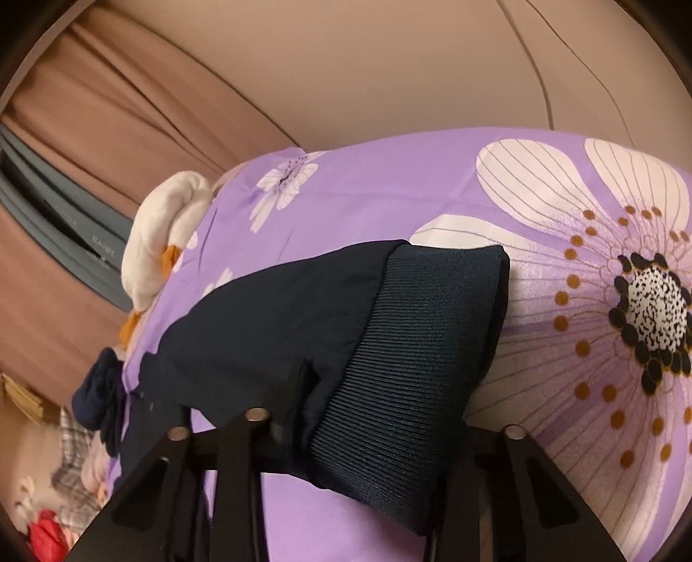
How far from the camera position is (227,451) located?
0.061 metres

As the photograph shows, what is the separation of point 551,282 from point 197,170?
4.862ft

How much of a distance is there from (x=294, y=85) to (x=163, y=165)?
0.787 metres

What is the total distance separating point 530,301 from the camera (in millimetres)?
113

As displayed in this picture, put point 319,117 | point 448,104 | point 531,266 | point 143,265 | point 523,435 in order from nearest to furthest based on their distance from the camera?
point 523,435
point 531,266
point 448,104
point 143,265
point 319,117

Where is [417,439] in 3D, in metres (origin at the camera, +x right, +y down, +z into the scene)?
(0.021, 0.042, 0.069)

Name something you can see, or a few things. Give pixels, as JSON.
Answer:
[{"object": "bedspread", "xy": [433, 182]}]

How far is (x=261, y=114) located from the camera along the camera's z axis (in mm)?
1164

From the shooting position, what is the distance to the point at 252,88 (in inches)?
37.06

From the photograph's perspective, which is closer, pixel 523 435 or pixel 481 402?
pixel 523 435

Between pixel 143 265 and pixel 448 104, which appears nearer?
pixel 448 104

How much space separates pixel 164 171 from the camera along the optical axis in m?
1.032

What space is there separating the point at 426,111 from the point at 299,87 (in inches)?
20.70

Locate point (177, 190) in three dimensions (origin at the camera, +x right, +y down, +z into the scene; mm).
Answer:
(-496, -313, 630)

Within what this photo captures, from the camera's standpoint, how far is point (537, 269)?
0.116 m

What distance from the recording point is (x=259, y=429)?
0.249 feet

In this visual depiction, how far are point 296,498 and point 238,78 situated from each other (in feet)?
4.889

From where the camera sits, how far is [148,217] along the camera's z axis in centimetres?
62.0
